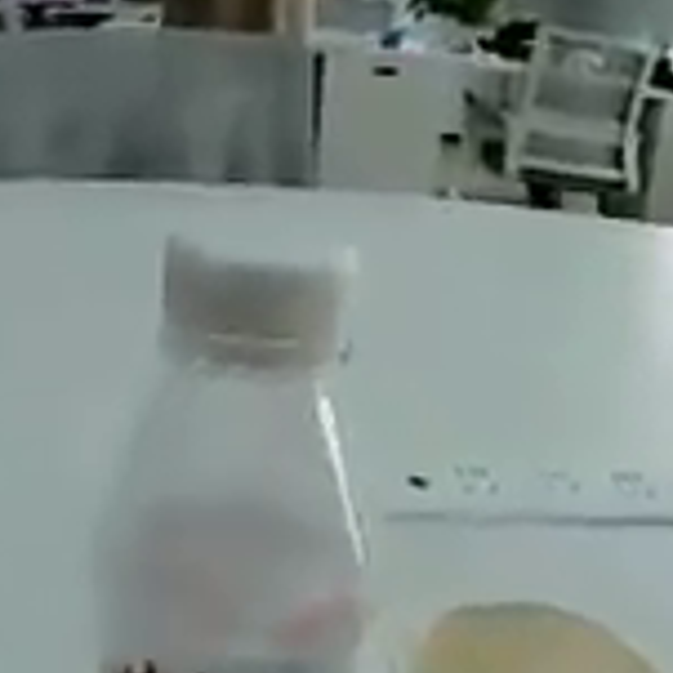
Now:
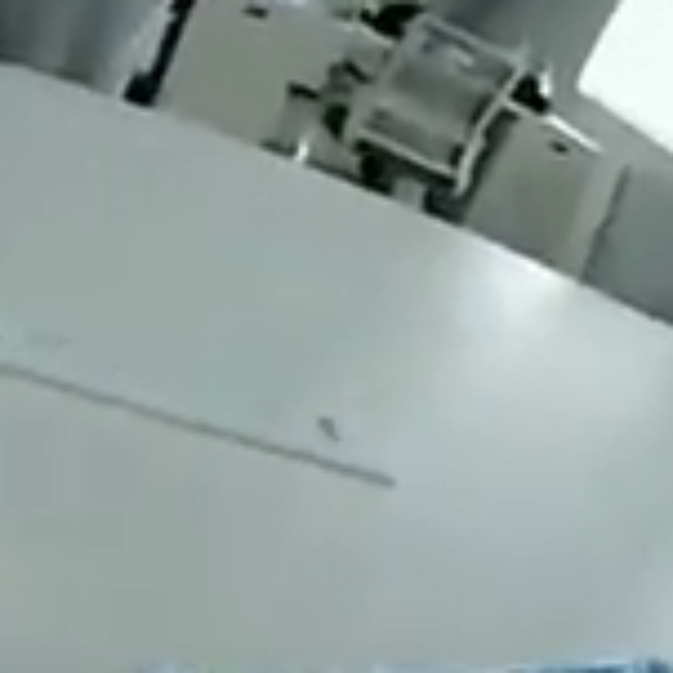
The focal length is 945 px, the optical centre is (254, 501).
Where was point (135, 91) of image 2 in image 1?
[306, 177]
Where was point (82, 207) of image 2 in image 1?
[402, 313]
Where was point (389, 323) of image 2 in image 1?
out of view
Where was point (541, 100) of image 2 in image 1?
out of view
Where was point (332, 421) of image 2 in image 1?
out of view
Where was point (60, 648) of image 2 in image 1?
out of view
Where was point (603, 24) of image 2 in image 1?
out of view
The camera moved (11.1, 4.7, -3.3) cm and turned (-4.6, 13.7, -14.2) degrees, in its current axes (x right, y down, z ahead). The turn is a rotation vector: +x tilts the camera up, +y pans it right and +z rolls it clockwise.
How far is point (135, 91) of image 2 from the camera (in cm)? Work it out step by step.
In image 1: (306, 177)
Lens distortion: too large to triangulate
Depth ≈ 292.3 cm
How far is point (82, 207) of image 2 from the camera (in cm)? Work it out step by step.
In image 1: (402, 313)
Lens distortion: too large to triangulate
Depth ≈ 65.5 cm
